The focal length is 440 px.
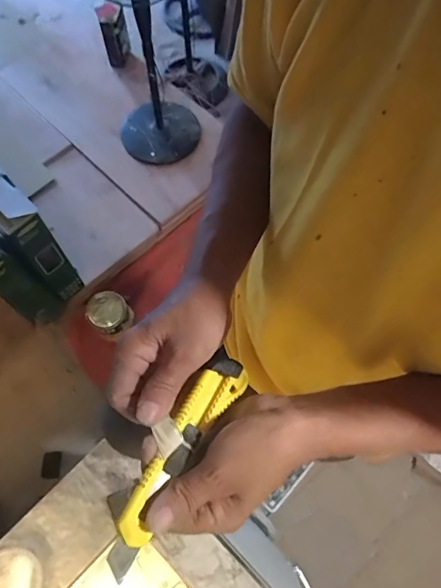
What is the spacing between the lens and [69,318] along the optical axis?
6.282 feet

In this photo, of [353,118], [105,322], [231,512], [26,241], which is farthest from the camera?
[105,322]

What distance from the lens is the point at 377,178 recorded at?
0.816ft

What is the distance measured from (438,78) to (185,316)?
21.0 centimetres

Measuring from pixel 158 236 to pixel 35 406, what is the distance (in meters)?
0.966

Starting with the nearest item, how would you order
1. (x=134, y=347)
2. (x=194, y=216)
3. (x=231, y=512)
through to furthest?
(x=231, y=512), (x=134, y=347), (x=194, y=216)

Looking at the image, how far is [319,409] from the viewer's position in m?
0.318

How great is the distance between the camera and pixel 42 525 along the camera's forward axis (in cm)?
86.6

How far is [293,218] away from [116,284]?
1.810 metres

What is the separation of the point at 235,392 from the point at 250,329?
0.175 meters

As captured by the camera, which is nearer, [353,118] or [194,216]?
[353,118]

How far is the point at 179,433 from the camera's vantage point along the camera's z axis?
12.26 inches

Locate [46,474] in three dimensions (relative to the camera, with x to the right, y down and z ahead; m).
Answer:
(-0.688, 0.710, 1.725)

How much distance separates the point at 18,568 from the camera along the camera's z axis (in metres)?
0.803

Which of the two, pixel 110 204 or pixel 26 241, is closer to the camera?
pixel 26 241

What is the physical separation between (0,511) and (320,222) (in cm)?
193.0

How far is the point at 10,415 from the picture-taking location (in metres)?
1.928

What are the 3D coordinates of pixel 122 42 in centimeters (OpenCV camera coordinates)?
(-53.8, -138.8, 247.6)

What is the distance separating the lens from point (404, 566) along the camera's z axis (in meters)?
1.597

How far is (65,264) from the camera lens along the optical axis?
1.740 metres

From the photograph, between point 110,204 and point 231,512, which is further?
point 110,204

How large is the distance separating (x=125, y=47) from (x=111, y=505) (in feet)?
8.103

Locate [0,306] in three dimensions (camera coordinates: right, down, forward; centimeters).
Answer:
(-87.2, 4.9, 175.4)
